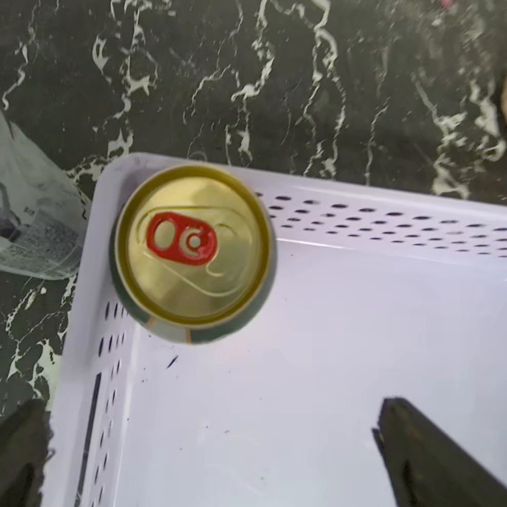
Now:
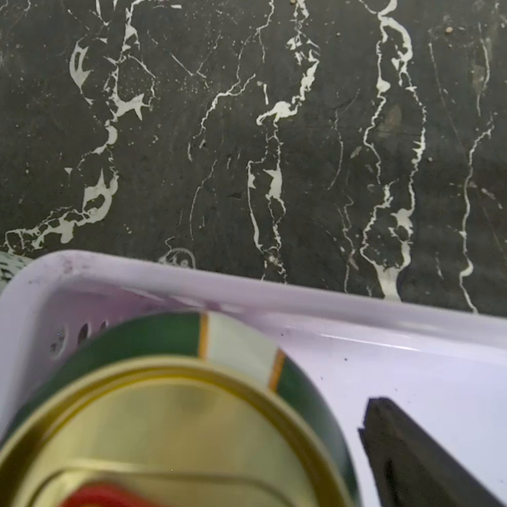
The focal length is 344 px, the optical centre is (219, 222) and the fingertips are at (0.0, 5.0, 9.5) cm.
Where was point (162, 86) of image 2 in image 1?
[162, 71]
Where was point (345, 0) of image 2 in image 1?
[292, 16]
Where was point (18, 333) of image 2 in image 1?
[112, 194]
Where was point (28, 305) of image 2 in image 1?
[116, 183]
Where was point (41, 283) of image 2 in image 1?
[122, 170]
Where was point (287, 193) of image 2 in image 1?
[253, 147]
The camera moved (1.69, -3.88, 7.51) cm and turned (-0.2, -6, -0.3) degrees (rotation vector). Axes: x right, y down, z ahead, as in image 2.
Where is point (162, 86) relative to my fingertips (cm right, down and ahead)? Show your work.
Match in image 1: (162, 71)
Lens distortion: small
Without the rotation = (162, 71) rotated by (0.2, 6, 0.3) degrees = (199, 71)
Shift in x = 199 - 162 = 37 px
Pixels from centre = 199 - 219 = -20 px
Depth = (focal length × move right - pixels from centre × move ahead) / shift = (344 × 1.69 - (-20) × 7.51) / 37 = (581.36 - (-150.2)) / 37 = 731.56 / 37 = 19.8 cm
Right of the camera ≈ -3.3 cm
Down from the camera ≈ -7.3 cm
Offset = (right, down, depth) - fingertips = (-3.3, -7.3, 19.8) - (0.0, 5.0, 9.5) = (-3.3, -12.3, 10.3) cm
Would closing now pinch that exact spot? no
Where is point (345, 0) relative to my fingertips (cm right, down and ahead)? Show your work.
Match in image 1: (292, 16)
Lens distortion: small
Without the rotation = (292, 16) rotated by (0.2, 6, 0.3) degrees = (332, 9)
Shift in x = 332 - 345 = -13 px
Pixels from centre = 332 - 219 = 113 px
Depth = (focal length × move right - pixels from centre × move ahead) / shift = (344 × 1.69 - 113 × 7.51) / (-13) = (581.36 - 848.63) / (-13) = -267.27 / (-13) = 20.6 cm
Right of the camera ≈ 7.6 cm
Down from the camera ≈ -12.5 cm
Offset = (right, down, depth) - fingertips = (7.6, -12.5, 20.6) - (0.0, 5.0, 9.5) = (7.6, -17.5, 11.1) cm
Would closing now pinch that exact spot? no
